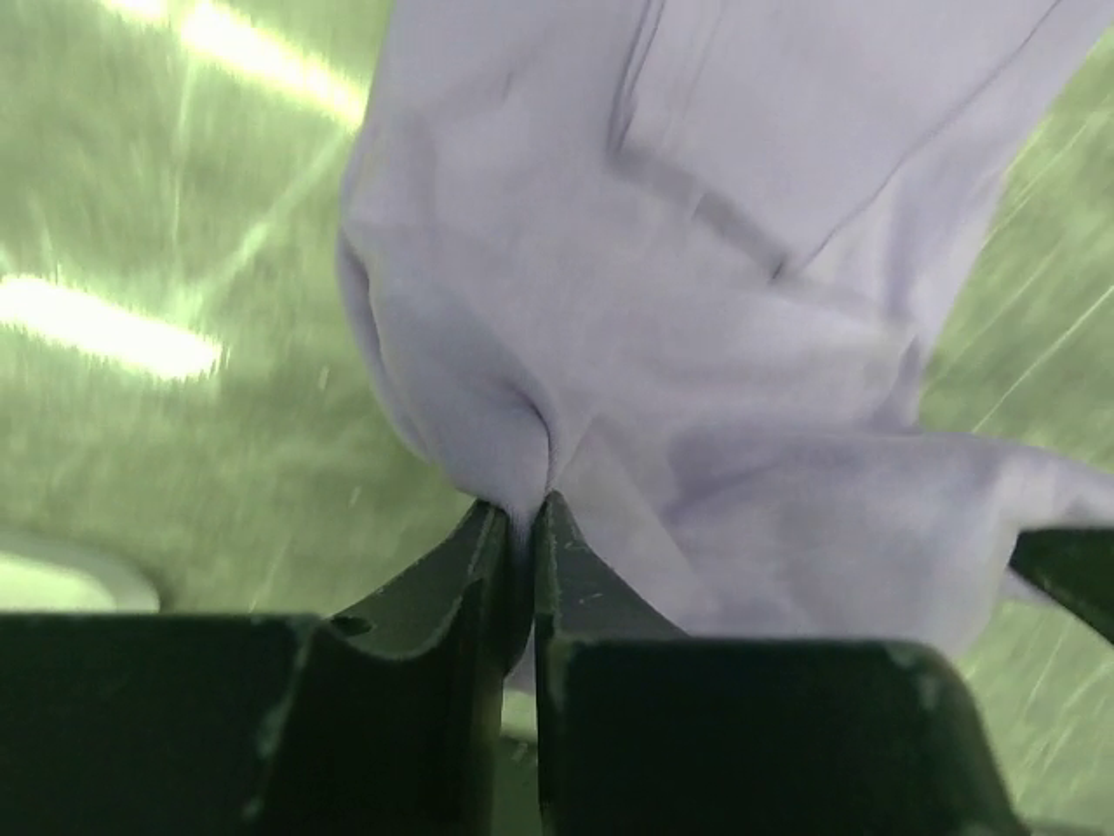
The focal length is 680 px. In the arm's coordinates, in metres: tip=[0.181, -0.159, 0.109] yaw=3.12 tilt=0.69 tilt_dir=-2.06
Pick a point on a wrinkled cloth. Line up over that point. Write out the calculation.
Wrinkled cloth: pixel (658, 244)
Spot straight below the gripper: (439, 397)
Error right in the picture ≈ 0.081 m
Error up in the picture ≈ 0.053 m
Picture right, in the arm's axes = (cos(yaw), sin(yaw)) = (cos(3.12), sin(3.12)) = (-1.000, 0.022)
Picture up, in the arm's axes = (-sin(yaw), cos(yaw)) = (-0.022, -1.000)
Move = error right * picture right + error up * picture up = 0.081 * (-1.000, 0.022) + 0.053 * (-0.022, -1.000) = (-0.082, -0.051) m
Goal = tip + move = (0.181, -0.159) + (-0.082, -0.051) = (0.099, -0.210) m
Length of the move = sqrt((-0.082)^2 + (-0.051)^2) = 0.097 m
Lined up before the move (within 0.02 m)? 0.097 >= 0.02, so no
